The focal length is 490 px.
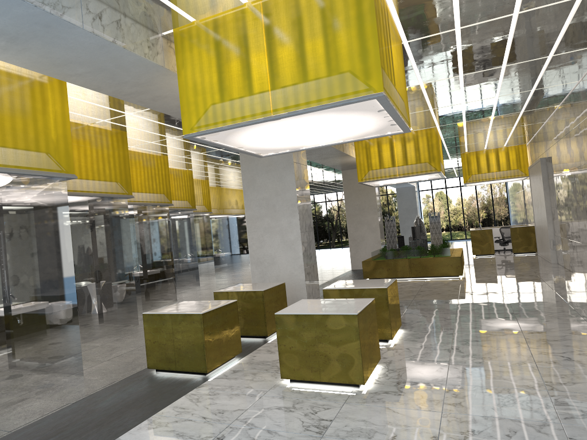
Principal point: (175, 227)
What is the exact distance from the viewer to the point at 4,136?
27.1ft

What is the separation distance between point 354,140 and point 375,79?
346 centimetres

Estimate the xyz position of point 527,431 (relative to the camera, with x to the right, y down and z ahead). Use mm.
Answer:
(3940, 2279, 5471)

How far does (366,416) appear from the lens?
20.7ft

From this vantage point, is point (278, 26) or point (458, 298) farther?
point (458, 298)

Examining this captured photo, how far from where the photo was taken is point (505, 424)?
5699mm

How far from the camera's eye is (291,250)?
13.9 meters

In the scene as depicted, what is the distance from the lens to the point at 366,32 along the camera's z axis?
21.3 feet

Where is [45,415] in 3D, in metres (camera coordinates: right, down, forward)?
(-1.97, 2.86, 7.42)

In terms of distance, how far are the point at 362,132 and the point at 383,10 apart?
2.38 m

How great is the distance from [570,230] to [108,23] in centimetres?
1853

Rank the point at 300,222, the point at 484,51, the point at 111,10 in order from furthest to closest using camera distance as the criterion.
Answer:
the point at 300,222 > the point at 484,51 > the point at 111,10

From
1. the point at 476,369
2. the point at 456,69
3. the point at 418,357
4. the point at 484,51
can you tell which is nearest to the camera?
the point at 476,369

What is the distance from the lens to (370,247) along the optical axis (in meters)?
25.8

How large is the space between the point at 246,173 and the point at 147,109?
3703mm

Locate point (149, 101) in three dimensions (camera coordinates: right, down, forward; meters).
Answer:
(-0.50, -2.60, 10.09)

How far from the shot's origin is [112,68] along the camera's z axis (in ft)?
26.2

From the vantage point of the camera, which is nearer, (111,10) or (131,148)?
(111,10)

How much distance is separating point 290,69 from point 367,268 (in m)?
15.6

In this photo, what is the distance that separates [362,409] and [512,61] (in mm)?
9517

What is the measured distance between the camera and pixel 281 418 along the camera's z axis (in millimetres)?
6476

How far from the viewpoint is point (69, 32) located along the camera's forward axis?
6.54 meters
